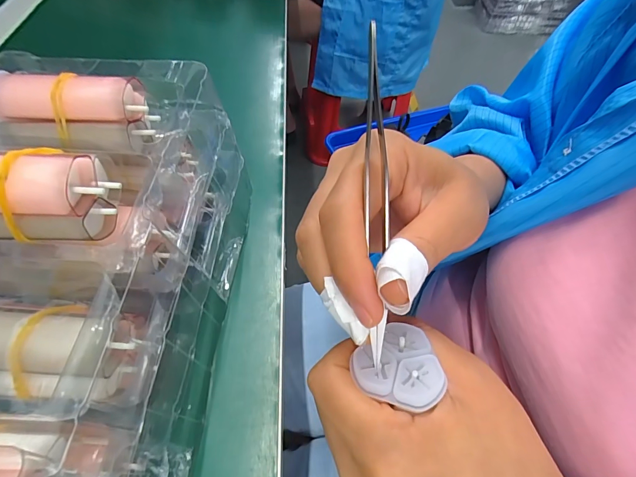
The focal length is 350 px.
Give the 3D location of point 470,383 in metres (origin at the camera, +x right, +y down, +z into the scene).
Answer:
(0.062, 0.059, 0.144)

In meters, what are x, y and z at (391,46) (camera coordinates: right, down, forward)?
(0.199, -0.521, 0.959)

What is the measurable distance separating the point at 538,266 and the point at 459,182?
0.234 feet

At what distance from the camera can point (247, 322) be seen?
0.679 ft

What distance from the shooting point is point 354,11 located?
89.5 cm

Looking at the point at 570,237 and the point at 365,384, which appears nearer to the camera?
the point at 365,384

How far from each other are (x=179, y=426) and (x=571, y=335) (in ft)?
0.63

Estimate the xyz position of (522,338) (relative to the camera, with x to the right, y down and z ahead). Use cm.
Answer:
(10.6, 5.2, 18.2)

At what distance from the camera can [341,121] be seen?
4.706 ft

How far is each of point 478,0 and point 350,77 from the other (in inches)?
67.40

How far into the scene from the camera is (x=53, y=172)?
0.13 meters

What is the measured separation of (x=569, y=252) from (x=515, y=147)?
0.297ft

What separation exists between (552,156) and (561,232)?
43 mm

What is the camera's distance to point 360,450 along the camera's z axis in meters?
0.13

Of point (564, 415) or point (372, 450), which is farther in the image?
point (564, 415)

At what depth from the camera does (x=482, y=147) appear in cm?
22.8

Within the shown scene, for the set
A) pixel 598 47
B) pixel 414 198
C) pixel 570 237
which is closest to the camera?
pixel 414 198

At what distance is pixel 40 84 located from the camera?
0.15m

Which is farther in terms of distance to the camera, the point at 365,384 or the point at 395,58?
the point at 395,58

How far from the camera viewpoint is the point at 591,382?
0.15 m

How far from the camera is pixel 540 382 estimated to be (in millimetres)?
173

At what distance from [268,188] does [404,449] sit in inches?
7.61

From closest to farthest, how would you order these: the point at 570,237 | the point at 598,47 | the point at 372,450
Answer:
the point at 372,450, the point at 570,237, the point at 598,47
